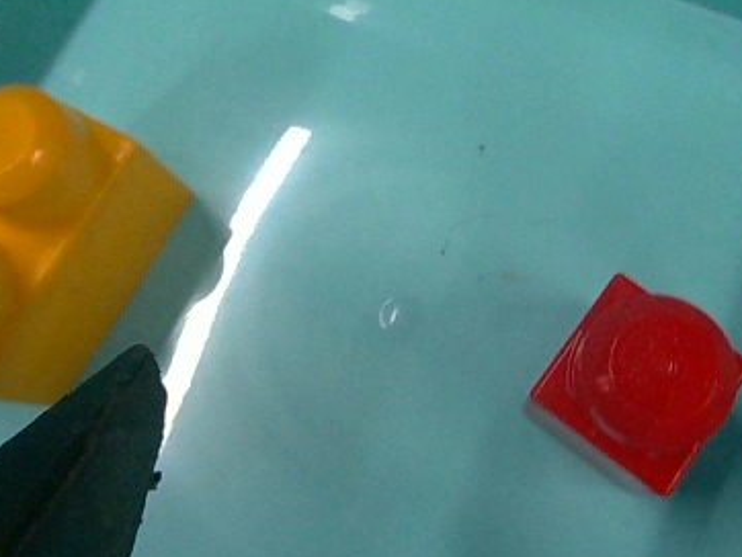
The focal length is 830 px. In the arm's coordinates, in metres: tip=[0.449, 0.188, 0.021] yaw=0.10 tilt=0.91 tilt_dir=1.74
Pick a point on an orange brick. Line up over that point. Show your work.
Orange brick: pixel (11, 234)
Where the gripper would land: (499, 445)
Gap right in the picture ≈ -0.098 m
Gap up in the picture ≈ 0.036 m
Picture right, in the arm's axes = (cos(yaw), sin(yaw)) = (cos(0.10), sin(0.10)) = (0.995, 0.100)
Picture up, in the arm's axes = (-sin(yaw), cos(yaw)) = (-0.100, 0.995)
Move = gap right × picture right + gap up × picture up = -0.098 × (0.995, 0.100) + 0.036 × (-0.100, 0.995) = (-0.101, 0.026) m
New position = tip + move = (0.449, 0.188) + (-0.101, 0.026) = (0.348, 0.214) m
Length of the move = √((-0.101)² + 0.026²) = 0.104 m
Lined up to begin with (within 0.02 m)? 0.104 ≥ 0.02, so no
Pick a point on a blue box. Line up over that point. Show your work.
Blue box: pixel (431, 91)
Where the gripper would land: (499, 445)
Gap right in the picture ≈ -0.017 m
Gap up in the picture ≈ 0.090 m
Picture right, in the arm's axes = (cos(yaw), sin(yaw)) = (cos(0.10), sin(0.10)) = (0.995, 0.100)
Picture up, in the arm's axes = (-sin(yaw), cos(yaw)) = (-0.100, 0.995)
Move = gap right × picture right + gap up × picture up = -0.017 × (0.995, 0.100) + 0.090 × (-0.100, 0.995) = (-0.026, 0.088) m
New position = tip + move = (0.449, 0.188) + (-0.026, 0.088) = (0.423, 0.276) m
Length of the move = √((-0.026)² + 0.088²) = 0.092 m
Lined up to begin with (within 0.02 m)? 0.092 ≥ 0.02, so no
